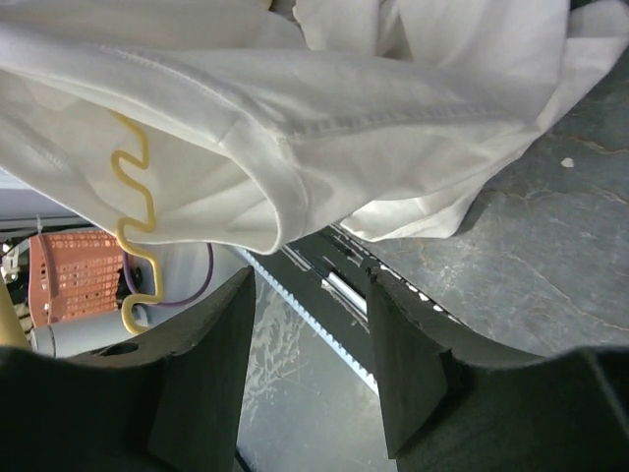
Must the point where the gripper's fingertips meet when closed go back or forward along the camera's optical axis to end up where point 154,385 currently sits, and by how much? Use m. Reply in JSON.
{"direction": "back", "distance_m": 0.096}

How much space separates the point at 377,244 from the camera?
0.387m

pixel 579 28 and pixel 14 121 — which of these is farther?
pixel 579 28

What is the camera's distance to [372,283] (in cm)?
13.5

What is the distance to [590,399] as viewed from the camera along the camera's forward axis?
0.035 m

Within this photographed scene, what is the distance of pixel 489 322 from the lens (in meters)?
0.314

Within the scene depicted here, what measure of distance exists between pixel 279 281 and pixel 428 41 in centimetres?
32.2

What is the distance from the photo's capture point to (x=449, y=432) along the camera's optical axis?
65 millimetres

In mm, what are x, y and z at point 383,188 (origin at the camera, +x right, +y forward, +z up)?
(39, 218, 28)

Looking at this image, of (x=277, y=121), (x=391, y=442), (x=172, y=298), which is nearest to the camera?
(x=391, y=442)

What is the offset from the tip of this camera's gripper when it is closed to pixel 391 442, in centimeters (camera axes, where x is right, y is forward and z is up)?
(2.3, -4.3, -4.0)

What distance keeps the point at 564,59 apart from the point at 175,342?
0.273 metres

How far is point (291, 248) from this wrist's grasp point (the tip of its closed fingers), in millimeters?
328

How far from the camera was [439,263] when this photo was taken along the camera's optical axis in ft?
1.118

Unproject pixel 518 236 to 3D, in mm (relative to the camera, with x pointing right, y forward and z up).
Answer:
(156, 292, 1)

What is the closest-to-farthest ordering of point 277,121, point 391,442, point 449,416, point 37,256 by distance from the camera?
1. point 449,416
2. point 391,442
3. point 277,121
4. point 37,256

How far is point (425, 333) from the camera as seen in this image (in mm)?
84

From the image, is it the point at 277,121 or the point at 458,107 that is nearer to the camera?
the point at 277,121

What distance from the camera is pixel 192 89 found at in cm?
15.8

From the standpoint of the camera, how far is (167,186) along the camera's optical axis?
0.240 m

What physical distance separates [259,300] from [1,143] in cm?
38.5

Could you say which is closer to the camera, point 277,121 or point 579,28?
point 277,121

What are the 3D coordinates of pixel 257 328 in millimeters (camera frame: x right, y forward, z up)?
(-80, 545, -130)

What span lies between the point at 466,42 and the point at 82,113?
25.8cm

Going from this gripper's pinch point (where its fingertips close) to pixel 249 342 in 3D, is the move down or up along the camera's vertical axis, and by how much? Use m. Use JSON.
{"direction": "down", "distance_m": 0.020}

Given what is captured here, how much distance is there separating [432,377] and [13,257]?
1.405 meters

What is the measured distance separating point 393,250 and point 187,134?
0.255 meters
